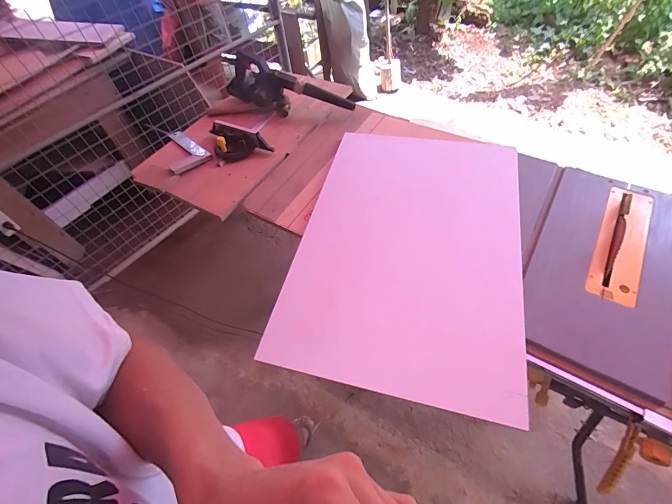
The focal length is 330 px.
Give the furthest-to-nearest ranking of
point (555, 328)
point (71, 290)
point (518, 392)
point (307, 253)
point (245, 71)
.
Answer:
point (245, 71) > point (307, 253) > point (555, 328) > point (518, 392) > point (71, 290)

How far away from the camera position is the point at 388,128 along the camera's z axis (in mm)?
1129

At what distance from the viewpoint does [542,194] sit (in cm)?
88.5

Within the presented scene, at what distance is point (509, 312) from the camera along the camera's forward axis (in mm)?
685

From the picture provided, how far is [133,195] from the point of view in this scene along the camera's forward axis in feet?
5.738

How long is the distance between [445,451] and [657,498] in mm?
721

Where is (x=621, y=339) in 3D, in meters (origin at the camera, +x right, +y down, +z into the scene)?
(0.569, 0.174, 0.666)

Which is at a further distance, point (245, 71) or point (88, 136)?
point (88, 136)

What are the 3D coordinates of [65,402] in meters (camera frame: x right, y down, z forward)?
(-0.188, 0.105, 0.232)

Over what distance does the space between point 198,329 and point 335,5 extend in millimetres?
2217

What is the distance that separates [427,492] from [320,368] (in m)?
0.936

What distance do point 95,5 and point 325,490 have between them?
2.475m

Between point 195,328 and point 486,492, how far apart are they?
142.0cm

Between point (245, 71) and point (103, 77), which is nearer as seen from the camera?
point (245, 71)

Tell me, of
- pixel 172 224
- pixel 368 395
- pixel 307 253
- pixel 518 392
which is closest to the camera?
pixel 518 392

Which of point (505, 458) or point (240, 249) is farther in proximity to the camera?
point (240, 249)

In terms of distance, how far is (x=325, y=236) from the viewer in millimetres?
877

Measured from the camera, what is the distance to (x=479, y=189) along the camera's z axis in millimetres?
879

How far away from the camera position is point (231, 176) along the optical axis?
1.094 metres

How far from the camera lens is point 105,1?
66.42 inches

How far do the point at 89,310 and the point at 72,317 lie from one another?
0.081 feet

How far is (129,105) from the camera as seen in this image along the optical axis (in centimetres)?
164.4

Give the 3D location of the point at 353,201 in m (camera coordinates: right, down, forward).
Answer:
(0.047, -0.140, 0.923)
